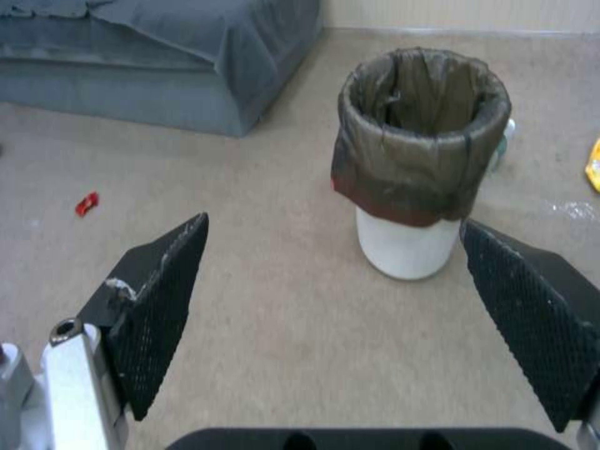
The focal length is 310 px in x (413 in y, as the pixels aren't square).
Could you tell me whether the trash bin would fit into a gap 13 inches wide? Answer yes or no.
Yes.
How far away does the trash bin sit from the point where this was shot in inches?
~24 inches.
